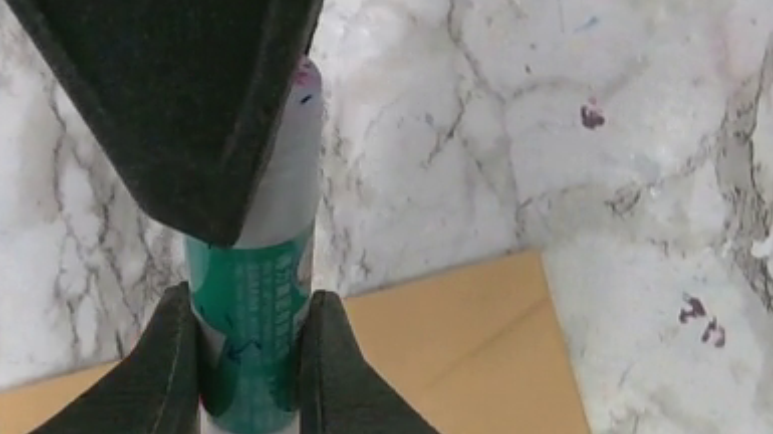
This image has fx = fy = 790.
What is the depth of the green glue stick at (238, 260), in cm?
11.7
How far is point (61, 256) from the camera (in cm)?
31.9
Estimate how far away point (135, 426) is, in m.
0.084
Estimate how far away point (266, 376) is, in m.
0.126
